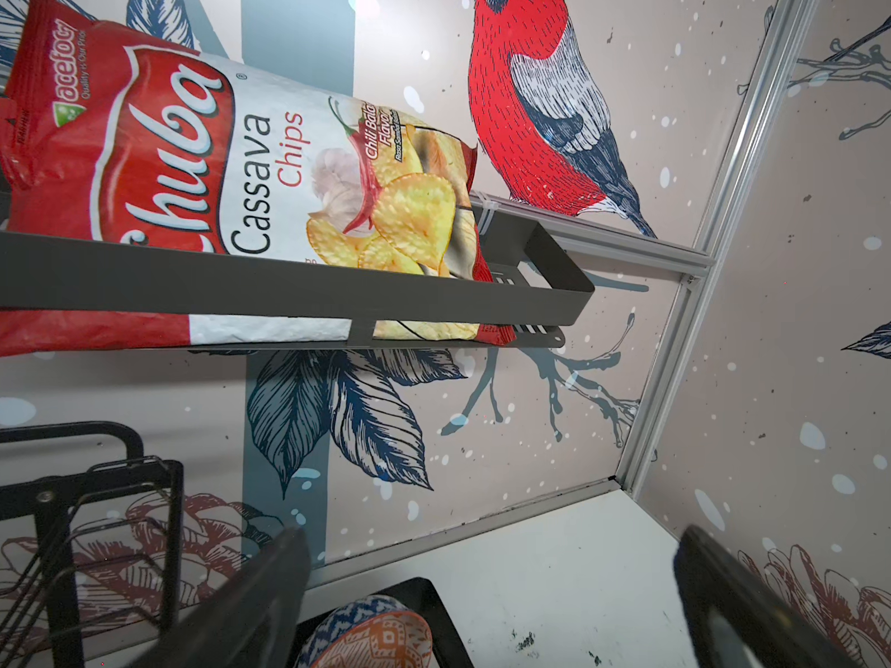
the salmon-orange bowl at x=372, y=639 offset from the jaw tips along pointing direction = 0.130 m
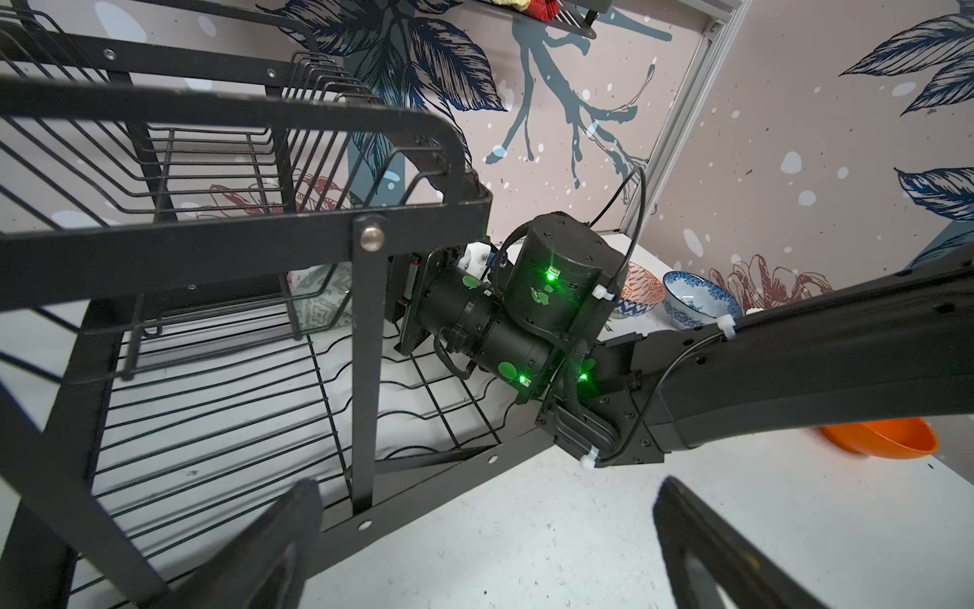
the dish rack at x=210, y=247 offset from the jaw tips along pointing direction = 0.024 m
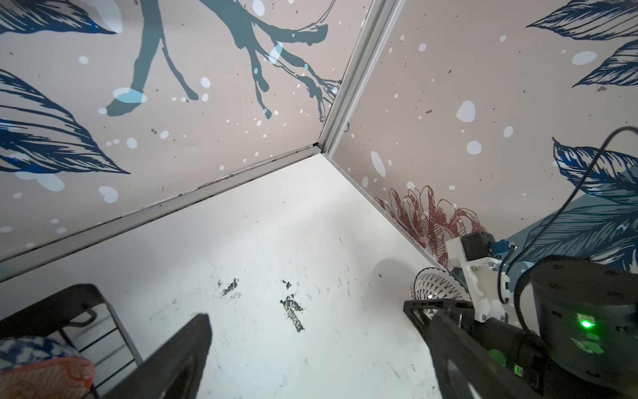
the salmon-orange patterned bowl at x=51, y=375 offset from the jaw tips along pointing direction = 0.047 m
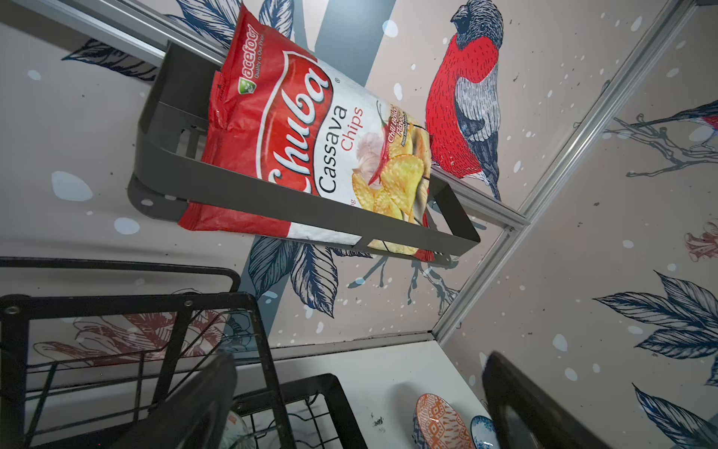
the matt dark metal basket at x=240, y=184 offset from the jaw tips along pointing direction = 0.105 m
